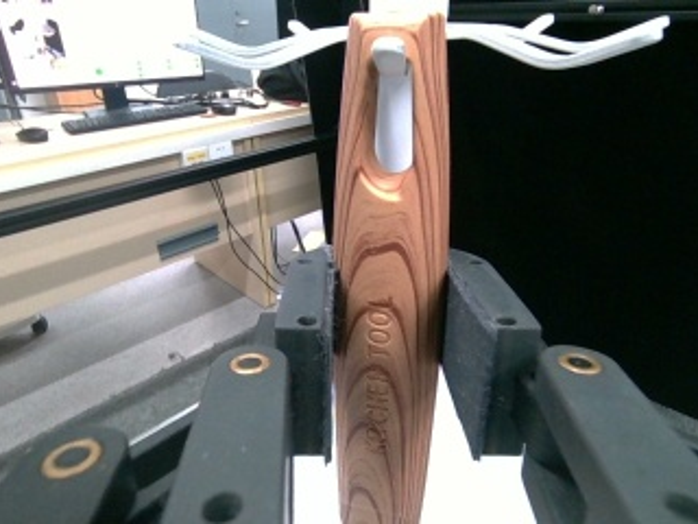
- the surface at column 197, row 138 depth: 137.3 centimeters.
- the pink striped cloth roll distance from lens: No pink striped cloth roll visible.
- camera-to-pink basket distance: No pink basket in this image.
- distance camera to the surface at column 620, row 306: 105.2 centimeters.
